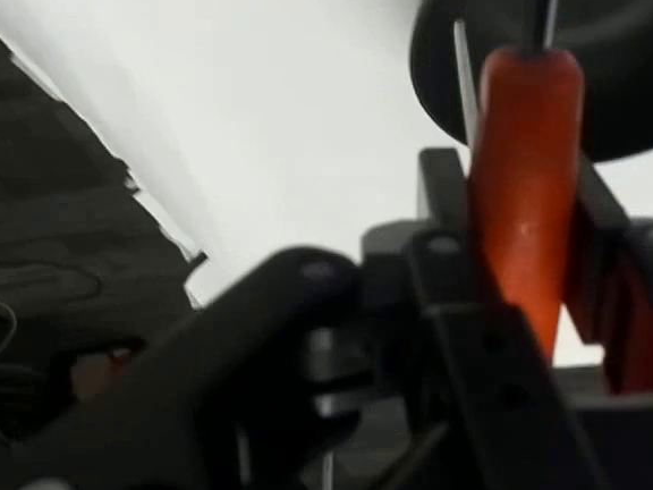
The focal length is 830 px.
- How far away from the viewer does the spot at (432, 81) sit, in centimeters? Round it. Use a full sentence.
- Looking through the camera, the spot at (432, 81) is about 37cm away.
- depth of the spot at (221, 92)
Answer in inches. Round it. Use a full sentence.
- The spot at (221, 92) has a depth from the camera of 19in.
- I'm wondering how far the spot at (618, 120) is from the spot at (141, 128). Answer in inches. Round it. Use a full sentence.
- The spot at (618, 120) lies at a distance from the spot at (141, 128) of about 11in.
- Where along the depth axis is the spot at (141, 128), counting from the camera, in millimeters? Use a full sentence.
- In camera coordinates, the spot at (141, 128) has a depth of 505mm.
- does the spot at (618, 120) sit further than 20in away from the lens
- no
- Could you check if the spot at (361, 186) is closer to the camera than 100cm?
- yes
